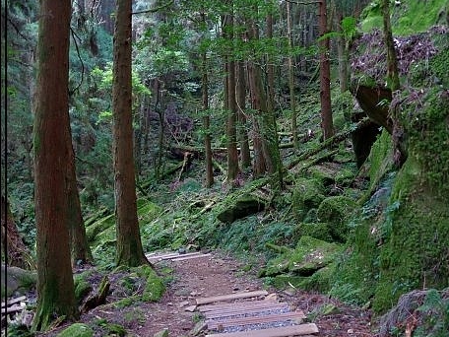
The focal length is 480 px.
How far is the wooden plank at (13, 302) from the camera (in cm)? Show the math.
Edge pixels: (1, 305), (25, 296)
True span ≈ 36.9 cm
Span in the image = sqrt((25 - 1)^2 + (305 - 296)^2) = 26 px
Depth = focal length * true span / span in the image = 480 * 36.9 / 26 = 681.2 cm
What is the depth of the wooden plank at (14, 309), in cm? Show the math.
Edge pixels: (1, 311), (24, 307)
True span ≈ 30.0 cm
Span in the image = sqrt((24 - 1)^2 + (311 - 307)^2) = 23 px
Depth = focal length * true span / span in the image = 480 * 30.0 / 23 = 626.1 cm
